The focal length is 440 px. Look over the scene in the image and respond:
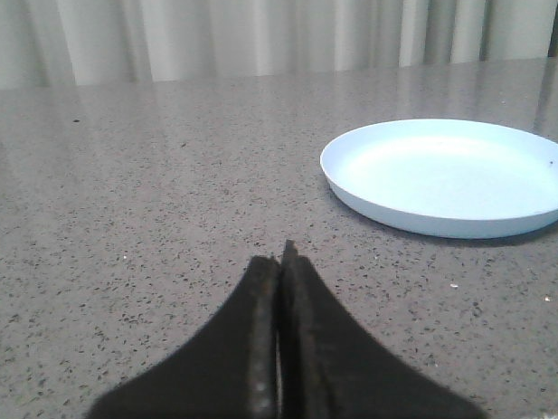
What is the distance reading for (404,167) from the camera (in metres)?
0.369

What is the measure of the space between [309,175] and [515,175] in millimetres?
160

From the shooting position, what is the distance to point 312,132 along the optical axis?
0.463m

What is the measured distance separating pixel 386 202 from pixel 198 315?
0.160 m

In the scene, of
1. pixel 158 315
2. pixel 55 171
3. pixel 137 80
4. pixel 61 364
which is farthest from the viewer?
pixel 137 80

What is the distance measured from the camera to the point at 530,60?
0.700 metres

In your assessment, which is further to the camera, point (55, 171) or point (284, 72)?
point (284, 72)

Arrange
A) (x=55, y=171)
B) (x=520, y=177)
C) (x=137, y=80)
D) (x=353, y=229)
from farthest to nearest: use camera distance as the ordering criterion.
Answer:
(x=137, y=80)
(x=55, y=171)
(x=520, y=177)
(x=353, y=229)

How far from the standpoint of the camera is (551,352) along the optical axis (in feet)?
0.639

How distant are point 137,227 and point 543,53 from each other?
718mm

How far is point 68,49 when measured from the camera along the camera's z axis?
27.56 inches

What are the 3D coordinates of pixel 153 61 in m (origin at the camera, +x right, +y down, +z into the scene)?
(-0.206, -0.242, 0.721)

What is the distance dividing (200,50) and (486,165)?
521 mm

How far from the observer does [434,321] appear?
0.703 ft

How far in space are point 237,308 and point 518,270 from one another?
20.7 centimetres

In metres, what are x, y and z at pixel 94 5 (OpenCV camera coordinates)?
(-0.287, -0.317, 0.684)

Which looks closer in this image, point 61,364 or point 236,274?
point 61,364

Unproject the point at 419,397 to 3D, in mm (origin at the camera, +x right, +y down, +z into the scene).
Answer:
(19, 26, 62)

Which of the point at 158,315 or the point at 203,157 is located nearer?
the point at 158,315

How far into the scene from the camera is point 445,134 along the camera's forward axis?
40.8 cm

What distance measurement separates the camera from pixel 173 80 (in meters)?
0.729

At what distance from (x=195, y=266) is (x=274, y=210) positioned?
79mm

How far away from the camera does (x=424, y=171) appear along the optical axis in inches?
14.24
